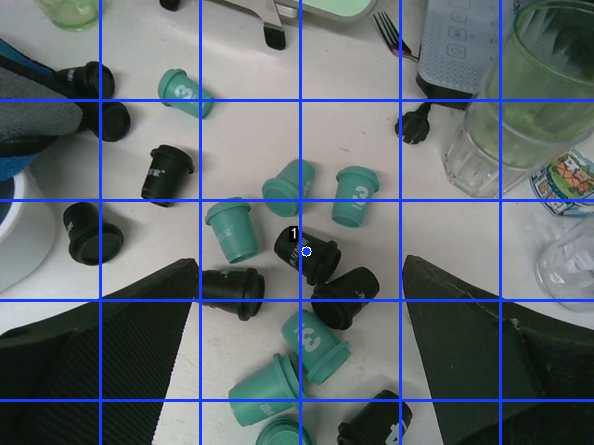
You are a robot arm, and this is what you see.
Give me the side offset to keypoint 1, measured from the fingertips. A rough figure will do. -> 1 cm to the right
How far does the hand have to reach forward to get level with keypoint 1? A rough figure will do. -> about 7 cm
